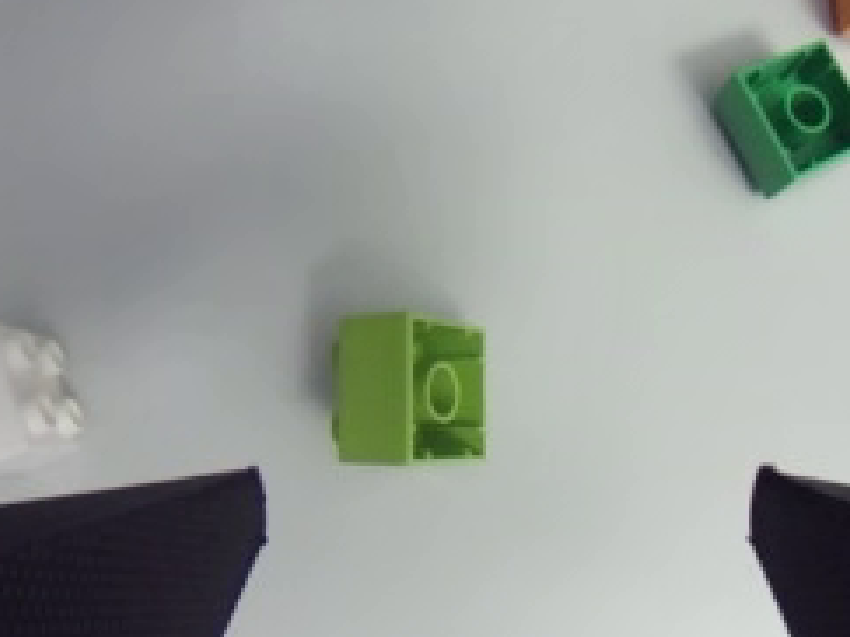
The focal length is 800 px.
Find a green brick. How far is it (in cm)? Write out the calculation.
Position in the image: (435, 376)
Opposite edges: (409, 313), (409, 460)
Span in pixels = 460 - 313 = 147 px
Real span: about 3.0 cm
Distance = focal length * real span / span in pixels = 800 * 3.0 / 147 = 16.3 cm
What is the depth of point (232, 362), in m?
0.189
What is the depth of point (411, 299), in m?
0.197
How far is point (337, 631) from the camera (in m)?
0.180
